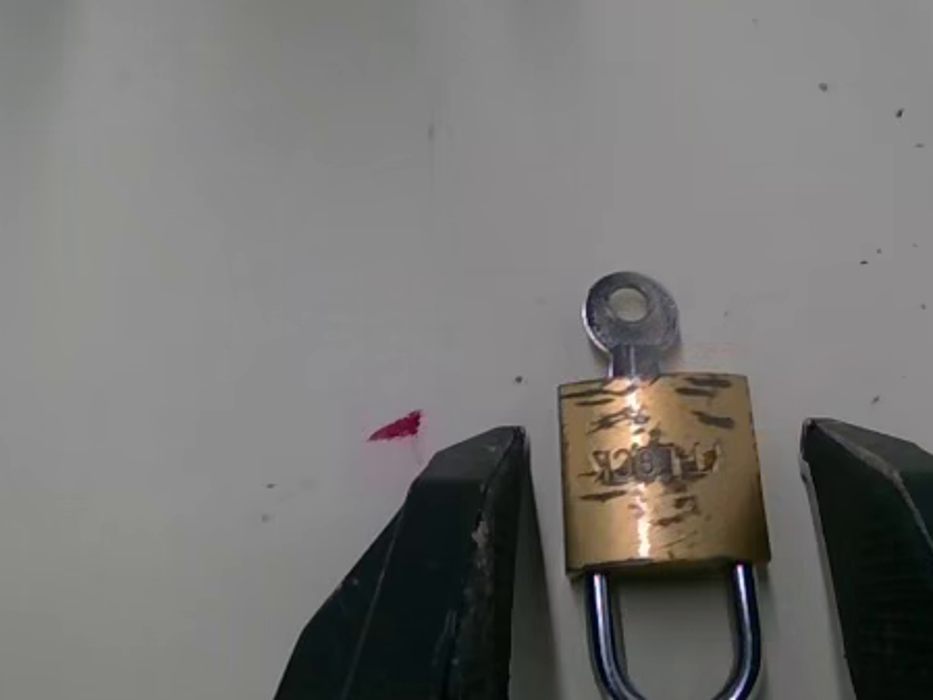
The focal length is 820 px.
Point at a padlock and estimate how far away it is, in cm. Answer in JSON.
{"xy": [661, 464], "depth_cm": 9.6}
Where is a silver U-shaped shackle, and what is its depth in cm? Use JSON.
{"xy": [638, 343], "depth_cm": 10.8}
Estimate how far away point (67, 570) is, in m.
0.10
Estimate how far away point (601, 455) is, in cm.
9.7
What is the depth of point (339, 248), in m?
0.12
